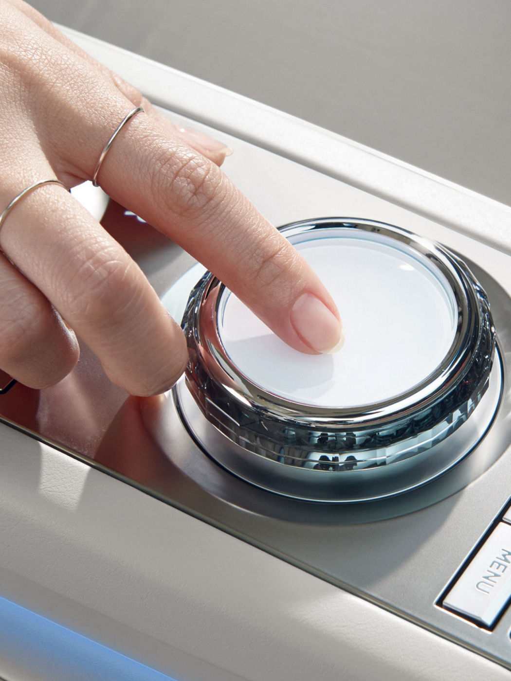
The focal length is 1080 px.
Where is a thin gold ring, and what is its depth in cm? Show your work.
Position in the image: (112, 141)
Edge pixels: (92, 182), (137, 106)
Size in pixels = sqrt((137 - 92)**2 + (182 - 106)**2) = 88 px
Real size ~ 1.8 cm
Depth = focal length * real size / size in pixels = 1080 * 1.8 / 88 = 22.1 cm
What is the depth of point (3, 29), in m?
0.23
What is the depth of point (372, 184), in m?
0.25
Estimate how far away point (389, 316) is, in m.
0.21
